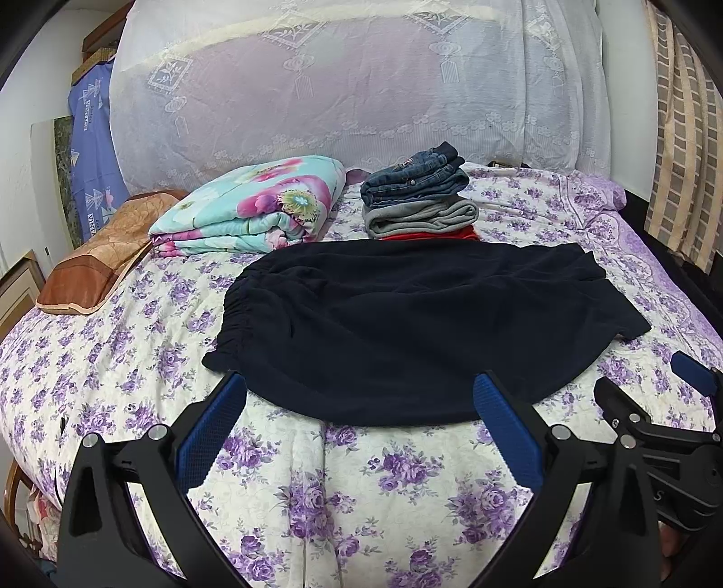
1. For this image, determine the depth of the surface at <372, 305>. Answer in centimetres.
Its depth is about 35.4 centimetres.
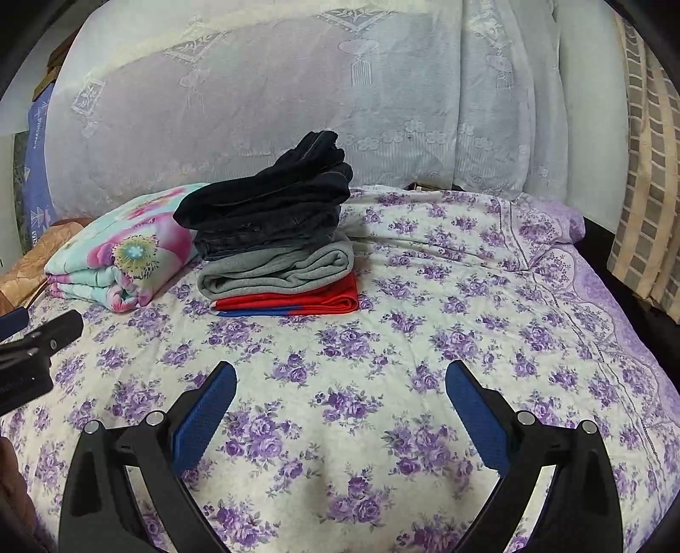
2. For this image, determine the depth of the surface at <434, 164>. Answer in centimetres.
Its depth is about 56.8 centimetres.
